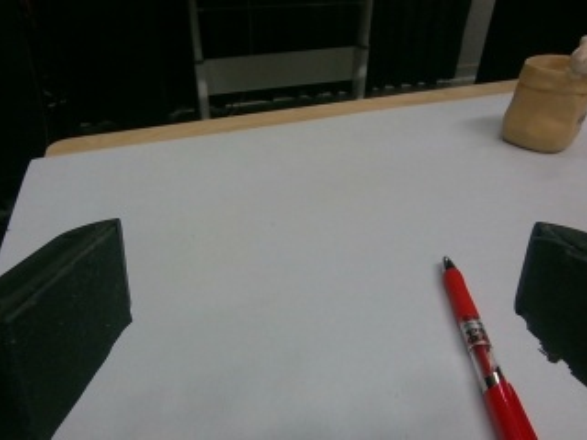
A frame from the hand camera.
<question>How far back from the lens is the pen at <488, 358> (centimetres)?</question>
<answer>19.8 cm</answer>
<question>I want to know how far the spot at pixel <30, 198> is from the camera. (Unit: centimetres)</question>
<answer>33.6 cm</answer>
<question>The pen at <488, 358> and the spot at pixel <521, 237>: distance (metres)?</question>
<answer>0.132 m</answer>
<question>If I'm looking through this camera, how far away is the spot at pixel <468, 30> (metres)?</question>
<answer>2.740 m</answer>
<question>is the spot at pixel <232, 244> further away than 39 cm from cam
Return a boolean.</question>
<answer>false</answer>
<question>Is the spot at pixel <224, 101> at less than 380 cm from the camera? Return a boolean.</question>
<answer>true</answer>
